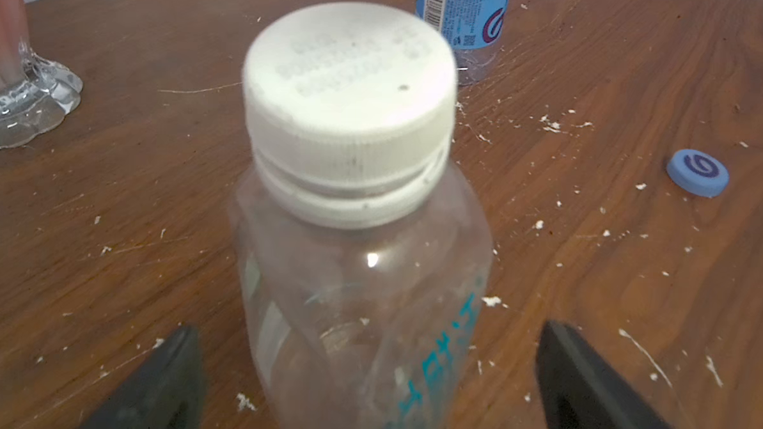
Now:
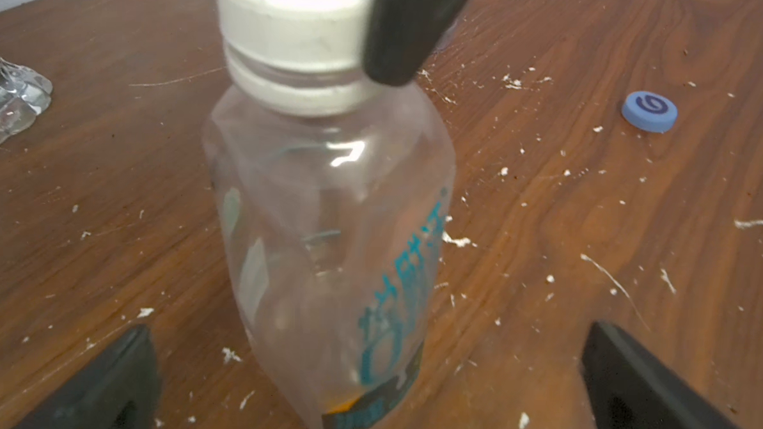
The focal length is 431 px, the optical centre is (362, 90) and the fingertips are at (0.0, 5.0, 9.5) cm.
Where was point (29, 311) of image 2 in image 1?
[45, 328]
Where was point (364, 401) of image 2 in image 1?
out of view
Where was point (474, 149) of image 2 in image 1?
[508, 196]
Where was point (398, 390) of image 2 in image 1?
out of view
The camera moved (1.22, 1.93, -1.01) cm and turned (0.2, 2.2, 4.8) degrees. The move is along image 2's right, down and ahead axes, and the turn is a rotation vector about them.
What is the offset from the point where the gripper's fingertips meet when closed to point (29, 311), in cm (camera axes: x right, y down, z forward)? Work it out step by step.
Same point in image 1: (45, 328)
Lens distortion: small
Without the rotation = (45, 328) rotated by (-0.2, -2.2, -4.8) degrees = (40, 364)
Shift in y = 364 - 311 = 53 px
Pixels from centre = 364 - 90 = 274 px
Depth = (focal length × move down - pixels from centre × move ahead) / shift = (431 × 1.93 - 274 × (-1.01)) / 53 = (831.83 - (-276.74)) / 53 = 1108.57 / 53 = 20.9 cm
Right of the camera ≈ -16.2 cm
Down from the camera ≈ 10.0 cm
From the fingertips = (right, down, depth) - fingertips = (-16.2, 10.0, 20.9) - (0.0, 5.0, 9.5) = (-16.2, 5.0, 11.4) cm
Would the fingertips close on that exact spot? no
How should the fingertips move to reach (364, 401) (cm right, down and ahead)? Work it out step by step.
Same point in image 1: out of view, so can't triangulate
Estimated depth ≈ 14.3 cm
Right of the camera ≈ 0.1 cm
Down from the camera ≈ 9.6 cm
From the fingertips = (right, down, depth) - fingertips = (0.1, 9.6, 14.3) - (0.0, 5.0, 9.5) = (0.1, 4.6, 4.8) cm
Would the fingertips close on that exact spot? no
